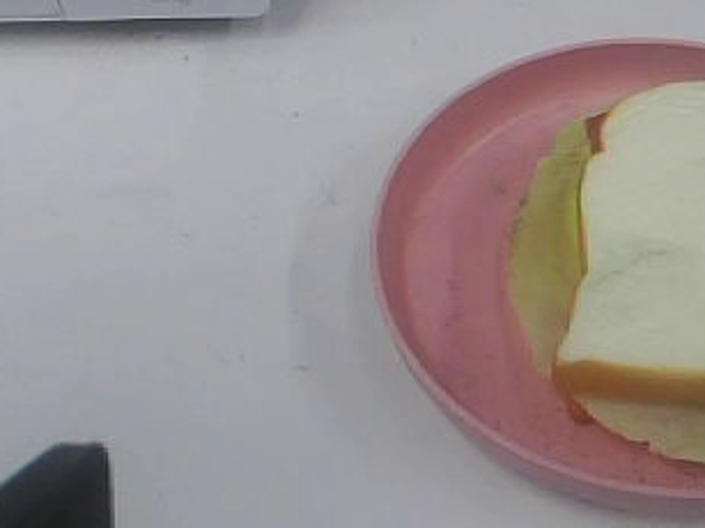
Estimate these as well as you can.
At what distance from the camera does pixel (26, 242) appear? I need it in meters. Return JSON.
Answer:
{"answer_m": 0.468}
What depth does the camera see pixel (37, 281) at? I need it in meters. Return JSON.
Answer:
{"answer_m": 0.455}
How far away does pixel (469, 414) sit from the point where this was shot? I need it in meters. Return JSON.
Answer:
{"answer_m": 0.365}
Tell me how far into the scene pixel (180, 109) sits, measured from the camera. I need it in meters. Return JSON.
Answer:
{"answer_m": 0.508}
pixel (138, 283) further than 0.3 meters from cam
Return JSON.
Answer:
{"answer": true}
